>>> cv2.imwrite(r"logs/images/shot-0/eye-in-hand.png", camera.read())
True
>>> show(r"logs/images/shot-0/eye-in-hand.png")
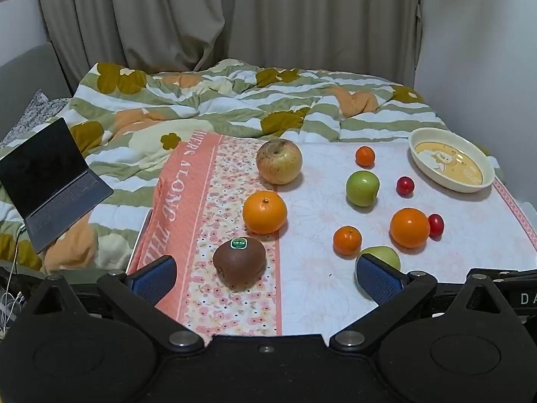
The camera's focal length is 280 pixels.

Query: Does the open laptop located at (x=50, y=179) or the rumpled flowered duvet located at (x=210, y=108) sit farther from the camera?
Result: the rumpled flowered duvet
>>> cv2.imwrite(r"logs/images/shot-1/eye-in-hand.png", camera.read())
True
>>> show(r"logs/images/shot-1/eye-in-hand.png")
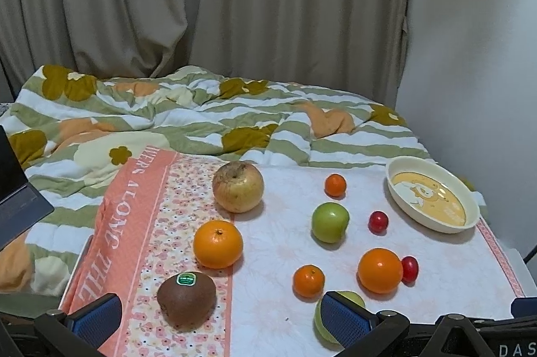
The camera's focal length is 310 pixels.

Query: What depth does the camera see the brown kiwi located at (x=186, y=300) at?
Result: 30.0 cm
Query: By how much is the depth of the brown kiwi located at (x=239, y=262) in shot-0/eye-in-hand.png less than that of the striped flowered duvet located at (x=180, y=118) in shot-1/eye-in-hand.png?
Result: 70.2 cm
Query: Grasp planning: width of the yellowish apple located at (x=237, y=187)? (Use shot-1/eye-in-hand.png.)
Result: 6.9 cm
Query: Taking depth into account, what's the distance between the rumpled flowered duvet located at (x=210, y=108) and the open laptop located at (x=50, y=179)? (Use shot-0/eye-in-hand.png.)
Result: 64.4 cm
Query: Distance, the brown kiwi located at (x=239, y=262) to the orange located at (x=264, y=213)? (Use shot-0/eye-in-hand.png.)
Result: 7.6 cm
